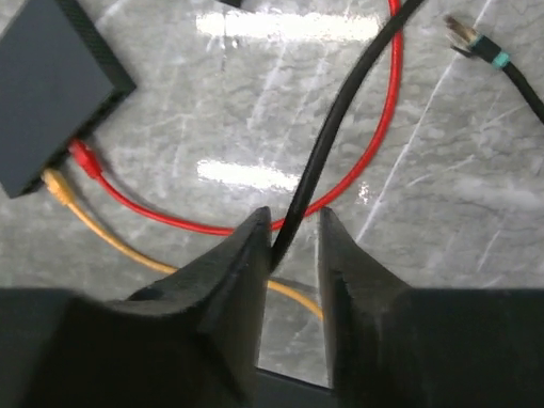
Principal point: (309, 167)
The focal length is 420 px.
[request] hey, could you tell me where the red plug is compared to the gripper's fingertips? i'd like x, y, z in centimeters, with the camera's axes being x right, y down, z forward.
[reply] (-18.0, -3.0, 19.0)
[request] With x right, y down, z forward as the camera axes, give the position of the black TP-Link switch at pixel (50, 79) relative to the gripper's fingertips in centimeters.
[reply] (-19.7, -8.7, 17.6)
